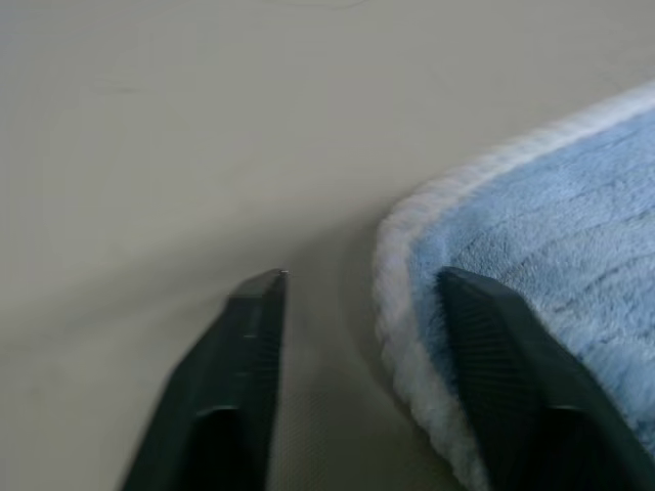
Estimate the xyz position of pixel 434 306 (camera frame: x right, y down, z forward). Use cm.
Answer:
(2.5, 1.4, 9.5)

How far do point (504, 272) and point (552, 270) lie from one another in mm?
12

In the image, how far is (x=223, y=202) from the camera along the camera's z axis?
0.13m

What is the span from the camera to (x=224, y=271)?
0.382 ft

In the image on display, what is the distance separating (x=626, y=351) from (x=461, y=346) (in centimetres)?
3.6

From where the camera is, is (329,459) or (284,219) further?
(284,219)

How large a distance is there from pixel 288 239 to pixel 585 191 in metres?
0.08

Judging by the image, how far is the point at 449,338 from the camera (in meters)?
0.09

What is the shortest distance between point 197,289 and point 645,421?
107mm

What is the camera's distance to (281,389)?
94 millimetres

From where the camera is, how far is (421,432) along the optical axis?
0.08m

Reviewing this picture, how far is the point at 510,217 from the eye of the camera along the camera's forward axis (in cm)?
10.7

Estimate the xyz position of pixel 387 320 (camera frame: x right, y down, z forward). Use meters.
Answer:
(0.015, 0.018, 0.097)

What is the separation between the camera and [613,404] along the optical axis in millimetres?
62

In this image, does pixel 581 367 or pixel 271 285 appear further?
pixel 271 285

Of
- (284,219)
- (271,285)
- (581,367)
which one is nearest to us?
(581,367)

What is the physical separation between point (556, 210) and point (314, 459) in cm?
8.7

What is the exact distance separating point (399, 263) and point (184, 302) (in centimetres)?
6.0

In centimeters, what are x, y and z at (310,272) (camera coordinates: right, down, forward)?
(-0.4, 0.7, 11.0)

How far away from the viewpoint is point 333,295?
0.10 metres

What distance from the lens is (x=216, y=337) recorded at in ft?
0.23

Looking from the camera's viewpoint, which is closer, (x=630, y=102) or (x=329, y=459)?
(x=329, y=459)

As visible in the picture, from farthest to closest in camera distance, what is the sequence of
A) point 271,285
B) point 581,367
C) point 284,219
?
point 284,219, point 271,285, point 581,367
